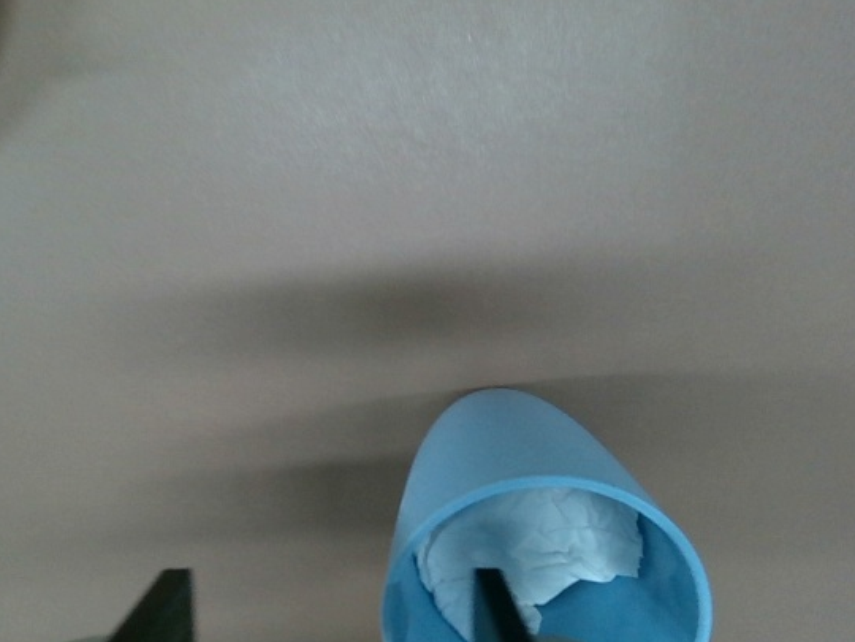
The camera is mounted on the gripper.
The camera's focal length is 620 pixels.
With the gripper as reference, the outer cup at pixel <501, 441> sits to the right.
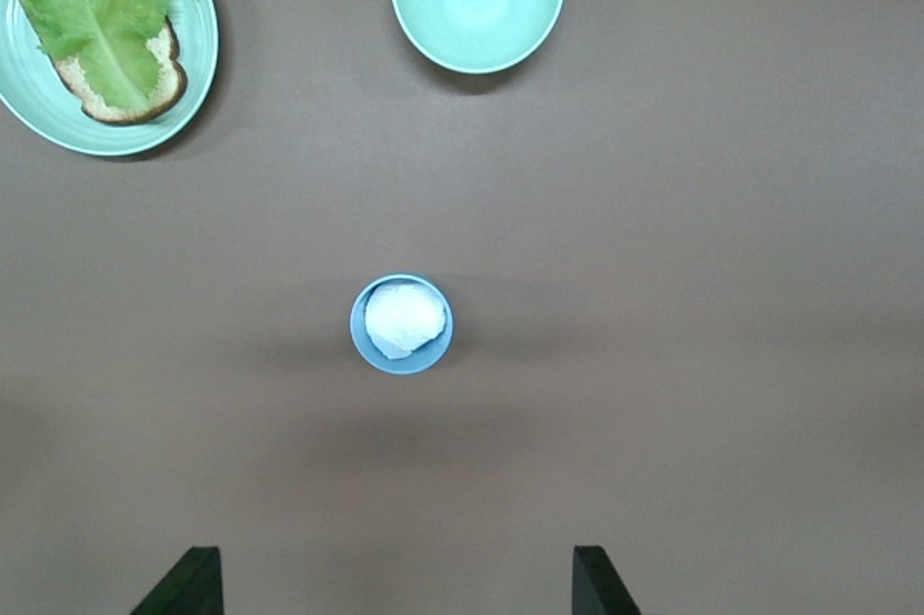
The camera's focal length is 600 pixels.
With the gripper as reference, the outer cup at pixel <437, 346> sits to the right.
